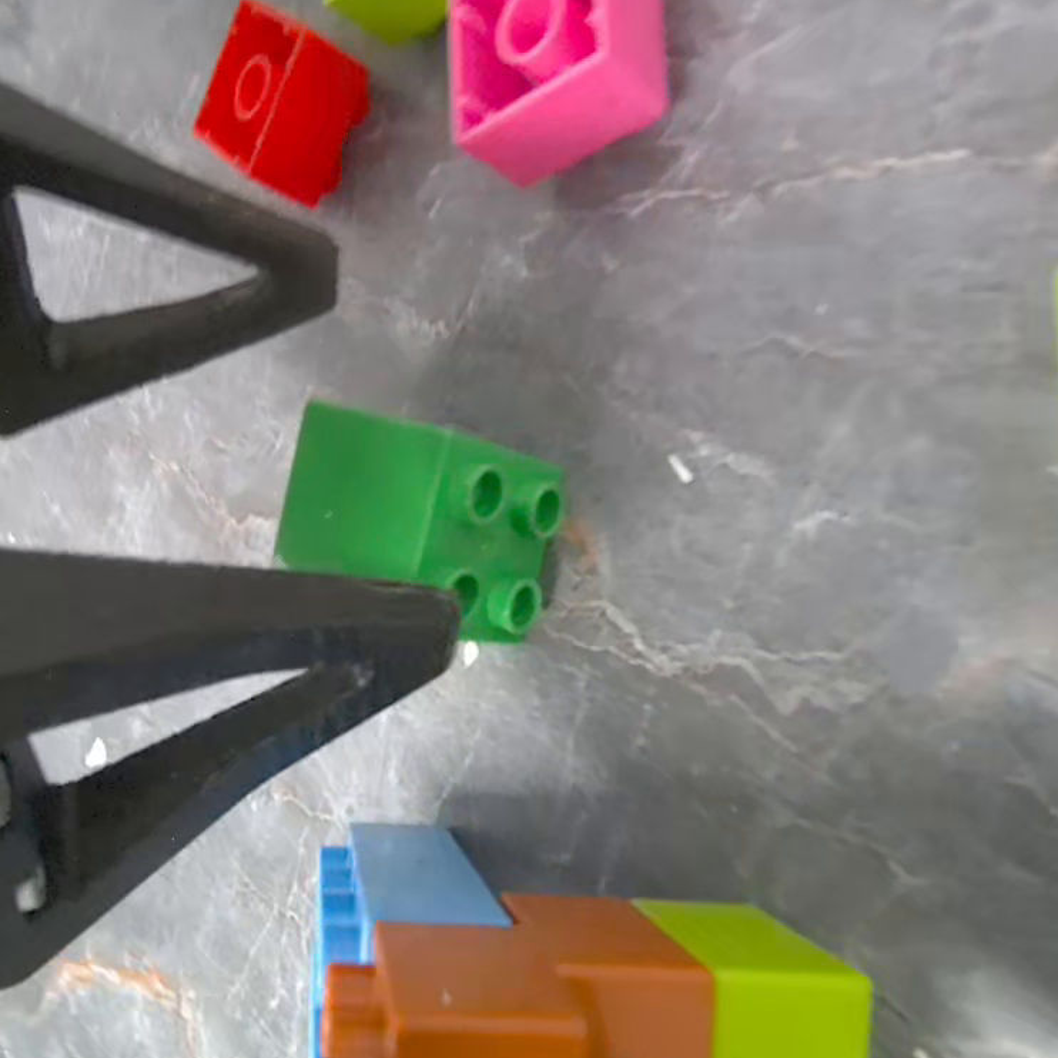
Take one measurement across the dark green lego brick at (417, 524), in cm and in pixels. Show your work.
Real size ≈ 4.8 cm
Edge pixels: (286, 494), (545, 554)
Size in pixels = sqrt((545 - 286)^2 + (554 - 494)^2) = 266 px
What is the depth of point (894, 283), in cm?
13.6
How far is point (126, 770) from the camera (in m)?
0.137
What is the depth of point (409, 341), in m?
0.205
